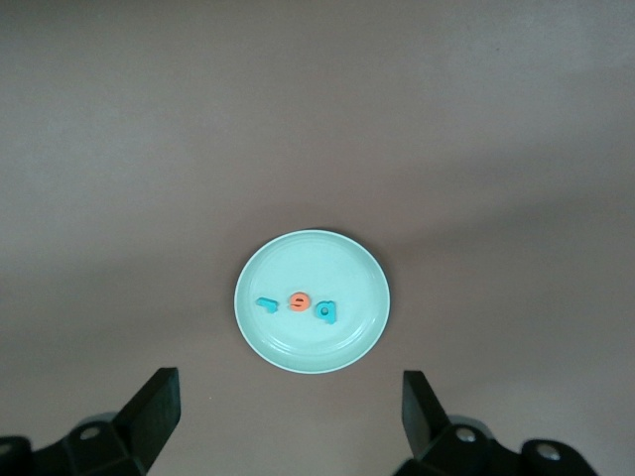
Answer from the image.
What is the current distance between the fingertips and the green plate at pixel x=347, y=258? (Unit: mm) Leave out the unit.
337

